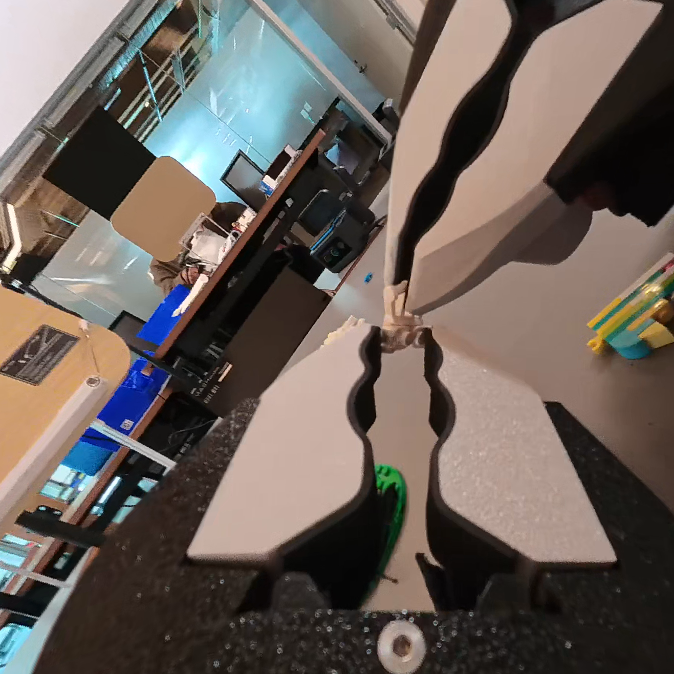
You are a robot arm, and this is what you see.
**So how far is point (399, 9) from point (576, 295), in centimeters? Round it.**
about 490 cm

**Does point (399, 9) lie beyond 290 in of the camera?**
no

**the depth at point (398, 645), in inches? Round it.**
about 2 in

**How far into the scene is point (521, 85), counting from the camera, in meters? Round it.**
about 0.10 m

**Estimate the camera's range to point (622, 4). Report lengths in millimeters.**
about 89 mm

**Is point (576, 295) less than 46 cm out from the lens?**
yes

